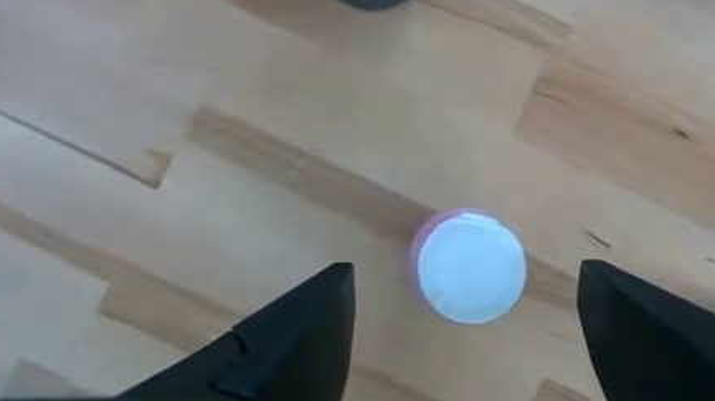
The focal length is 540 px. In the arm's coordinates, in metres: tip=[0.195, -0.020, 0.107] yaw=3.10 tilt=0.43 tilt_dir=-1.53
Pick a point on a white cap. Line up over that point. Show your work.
White cap: pixel (469, 258)
Going straight down, the gripper lands at: (474, 282)
Error right in the image ≈ 0.000 m
Error up in the image ≈ 0.006 m
Image right, in the arm's axes = (cos(yaw), sin(yaw)) = (cos(3.10), sin(3.10)) = (-0.999, 0.042)
Image up, in the arm's axes = (-sin(yaw), cos(yaw)) = (-0.042, -0.999)
Move = error right × image right + error up × image up = 0.000 × (-0.999, 0.042) + 0.006 × (-0.042, -0.999) = (0.000, -0.006) m
Target = tip + move = (0.195, -0.020) + (0.000, -0.006) = (0.195, -0.026) m
Length of the move = √(0.000² + (-0.006)²) = 0.006 m
Lined up already (within 0.02 m)? 0.006 < 0.02, so yes
